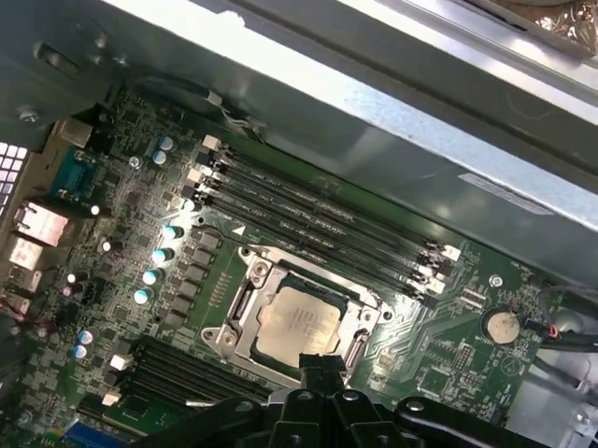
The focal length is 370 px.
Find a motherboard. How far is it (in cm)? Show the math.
Position in the image: (208, 259)
Edge pixels: (13, 270), (506, 256)
Span in the image = sqrt((506 - 13)^2 + (270 - 256)^2) = 493 px
Actual span ≈ 29.3 cm
Depth = focal length * actual span / span in the image = 370 * 29.3 / 493 = 22.0 cm
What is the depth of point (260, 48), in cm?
7.3
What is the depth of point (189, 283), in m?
0.220
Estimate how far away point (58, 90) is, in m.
0.151
